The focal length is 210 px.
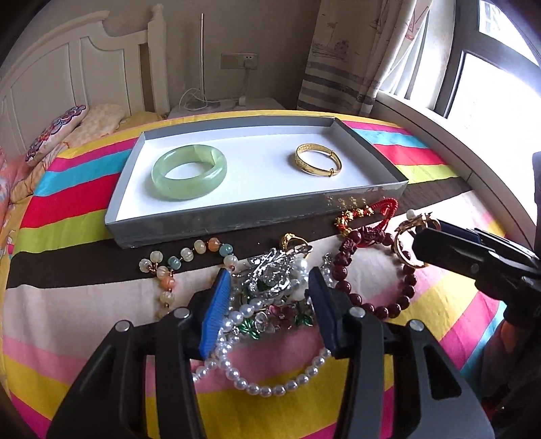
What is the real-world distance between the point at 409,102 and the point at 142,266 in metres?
0.83

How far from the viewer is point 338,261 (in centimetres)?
14.3

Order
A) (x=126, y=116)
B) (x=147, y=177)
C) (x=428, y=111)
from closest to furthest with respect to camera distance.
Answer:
(x=147, y=177), (x=428, y=111), (x=126, y=116)

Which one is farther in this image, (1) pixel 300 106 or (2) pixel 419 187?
(1) pixel 300 106

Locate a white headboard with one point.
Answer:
[85,68]

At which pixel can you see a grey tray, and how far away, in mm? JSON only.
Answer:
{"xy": [216, 223], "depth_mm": 150}

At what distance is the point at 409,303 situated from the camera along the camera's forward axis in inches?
5.13

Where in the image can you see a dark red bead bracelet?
[382,304]

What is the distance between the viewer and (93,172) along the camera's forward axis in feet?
0.69

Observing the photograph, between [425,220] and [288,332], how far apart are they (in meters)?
0.12

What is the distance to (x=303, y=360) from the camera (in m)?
0.10

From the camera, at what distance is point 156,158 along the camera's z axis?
0.741 feet

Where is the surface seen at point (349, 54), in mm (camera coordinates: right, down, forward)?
(304, -639, 553)

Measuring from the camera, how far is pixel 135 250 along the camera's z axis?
14.3 cm

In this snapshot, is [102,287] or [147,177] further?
[147,177]

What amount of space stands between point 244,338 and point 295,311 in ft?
0.12

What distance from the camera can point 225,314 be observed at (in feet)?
0.36

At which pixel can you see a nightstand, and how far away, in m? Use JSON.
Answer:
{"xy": [223, 106], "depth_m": 0.786}

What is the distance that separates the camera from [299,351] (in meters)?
0.11

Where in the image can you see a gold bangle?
[318, 159]

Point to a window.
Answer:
[490,68]

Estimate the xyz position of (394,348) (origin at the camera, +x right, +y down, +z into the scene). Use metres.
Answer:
(0.049, 0.050, 0.060)

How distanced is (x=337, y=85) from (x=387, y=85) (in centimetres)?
20.4
